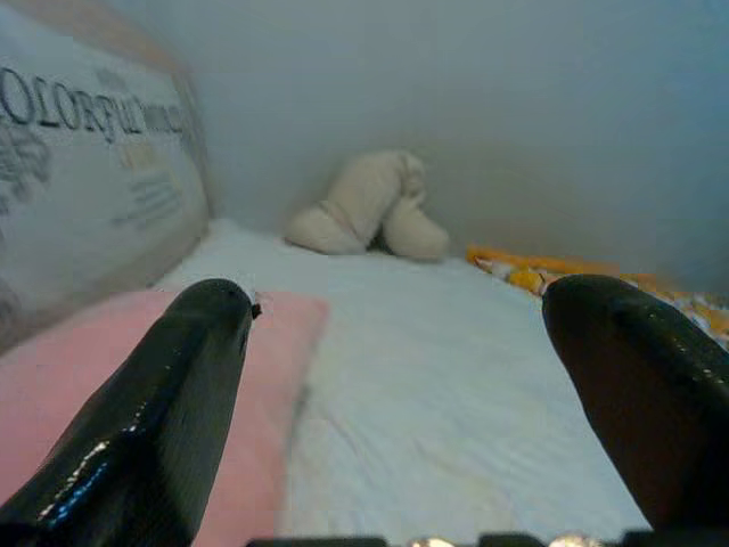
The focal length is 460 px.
### i need the depth for pixel (485, 416)
Give it in m.
0.588 metres

### How far into the scene is pixel (401, 178), counting from the camera (m)?
1.337 metres

### Pixel (333, 506): more than 0.2 metres from the lens or not?
yes

